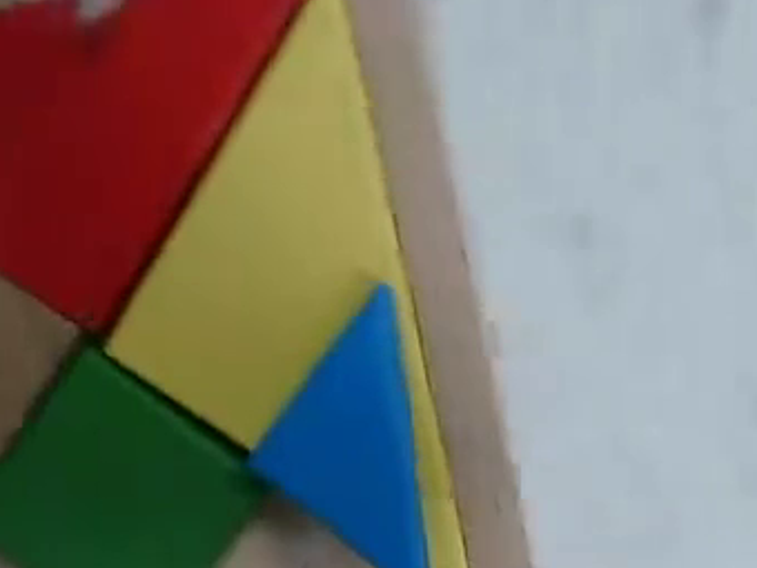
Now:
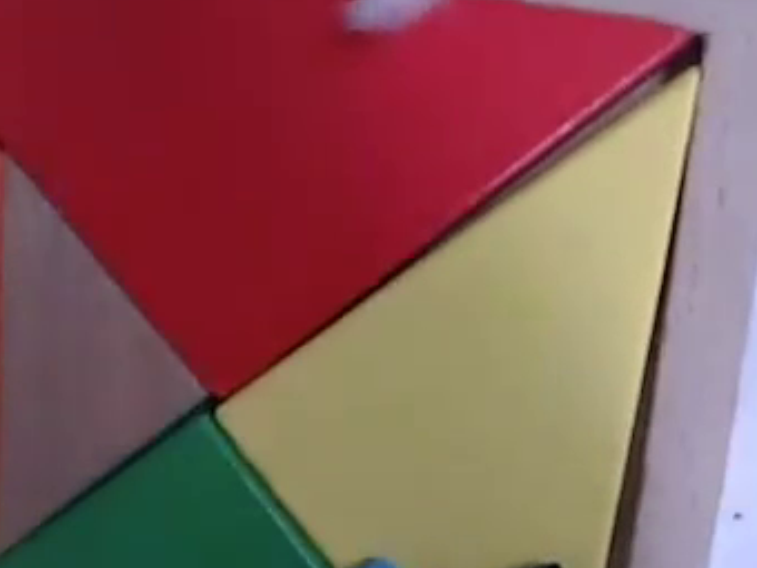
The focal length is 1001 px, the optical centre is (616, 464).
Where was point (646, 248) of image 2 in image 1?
[349, 129]
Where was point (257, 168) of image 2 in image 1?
[63, 161]
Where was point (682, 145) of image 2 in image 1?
[349, 48]
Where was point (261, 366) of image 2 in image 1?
[107, 302]
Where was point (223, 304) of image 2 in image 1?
[68, 265]
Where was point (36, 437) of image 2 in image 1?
out of view
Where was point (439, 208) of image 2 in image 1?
[194, 147]
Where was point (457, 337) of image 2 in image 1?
[236, 237]
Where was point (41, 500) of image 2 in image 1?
out of view
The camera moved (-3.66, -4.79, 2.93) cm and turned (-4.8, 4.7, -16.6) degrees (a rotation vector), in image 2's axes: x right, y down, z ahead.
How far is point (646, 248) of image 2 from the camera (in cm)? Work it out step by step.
Match in image 1: (349, 129)
Lens distortion: small
With the camera's turn undone = (349, 129) rotated by (4.8, -4.7, 16.6) degrees = (376, -54)
Parallax in y = -54 - 248 = -302 px
Pixels from centre = -54 - 464 = -518 px
Depth = (focal length * move down - pixels from centre * move ahead) / parallax = (1001 * (-4.79) - (-518) * 2.93) / (-302) = (-4794.79 - (-1517.74)) / (-302) = -3277.05 / (-302) = 10.9 cm
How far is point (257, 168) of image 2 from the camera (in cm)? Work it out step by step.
Match in image 1: (63, 161)
Lens distortion: small
With the camera's turn undone = (63, 161) rotated by (4.8, -4.7, 16.6) degrees = (63, -122)
Parallax in y = -122 - 168 = -290 px
Pixels from centre = -122 - 464 = -586 px
Depth = (focal length * move down - pixels from centre * move ahead) / parallax = (1001 * (-4.79) - (-586) * 2.93) / (-290) = (-4794.79 - (-1716.98)) / (-290) = -3077.81 / (-290) = 10.6 cm
